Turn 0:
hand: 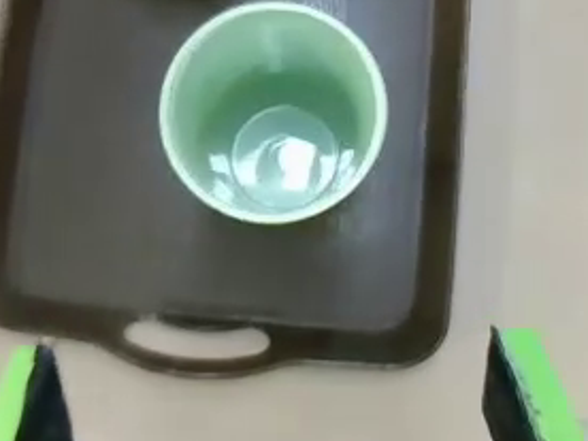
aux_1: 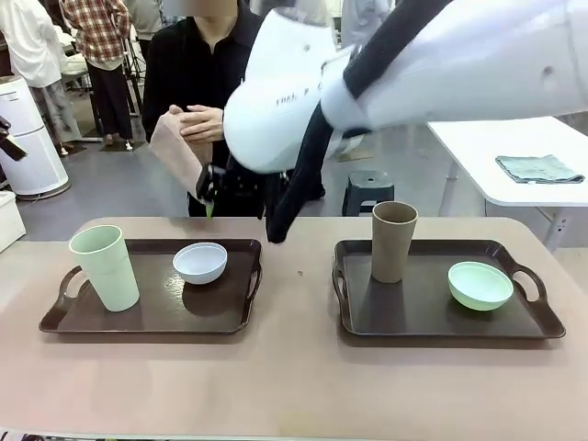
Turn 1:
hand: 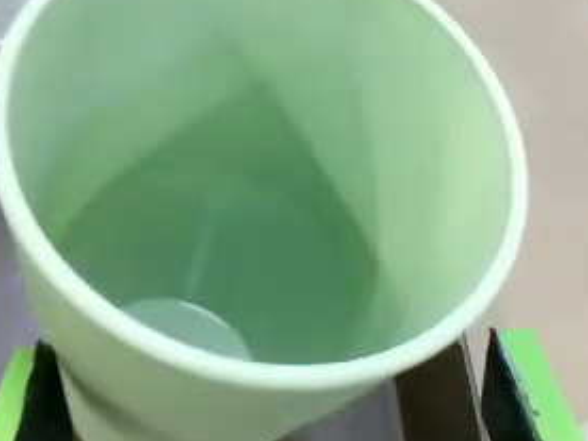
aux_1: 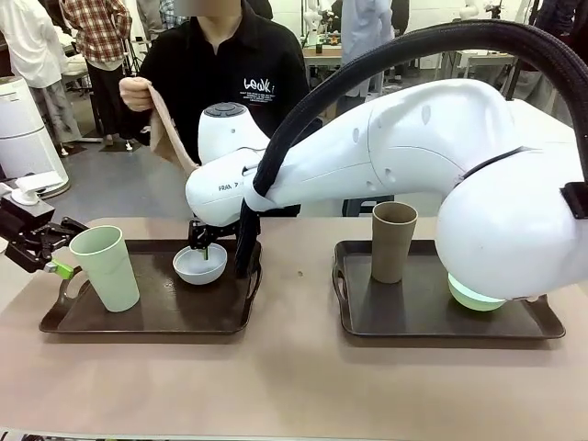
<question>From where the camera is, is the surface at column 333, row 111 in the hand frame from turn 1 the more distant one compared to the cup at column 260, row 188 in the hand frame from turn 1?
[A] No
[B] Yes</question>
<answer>[A]</answer>
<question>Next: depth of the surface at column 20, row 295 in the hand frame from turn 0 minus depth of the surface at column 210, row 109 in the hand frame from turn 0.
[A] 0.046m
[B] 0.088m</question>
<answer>[B]</answer>
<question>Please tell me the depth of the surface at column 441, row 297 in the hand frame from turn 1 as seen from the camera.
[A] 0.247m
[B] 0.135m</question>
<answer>[B]</answer>
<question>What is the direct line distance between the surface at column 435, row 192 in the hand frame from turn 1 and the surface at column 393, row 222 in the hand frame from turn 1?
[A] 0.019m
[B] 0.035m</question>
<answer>[A]</answer>
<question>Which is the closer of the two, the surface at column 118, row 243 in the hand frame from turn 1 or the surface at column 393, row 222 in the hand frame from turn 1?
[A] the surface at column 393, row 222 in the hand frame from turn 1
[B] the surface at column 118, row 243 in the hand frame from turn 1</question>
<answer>[A]</answer>
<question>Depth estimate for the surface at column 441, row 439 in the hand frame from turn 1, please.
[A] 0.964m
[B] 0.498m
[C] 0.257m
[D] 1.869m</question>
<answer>[C]</answer>
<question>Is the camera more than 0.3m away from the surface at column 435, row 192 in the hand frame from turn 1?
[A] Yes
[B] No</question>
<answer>[B]</answer>
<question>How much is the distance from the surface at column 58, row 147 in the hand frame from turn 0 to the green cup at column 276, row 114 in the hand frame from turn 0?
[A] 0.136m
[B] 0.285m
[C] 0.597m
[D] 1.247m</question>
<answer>[A]</answer>
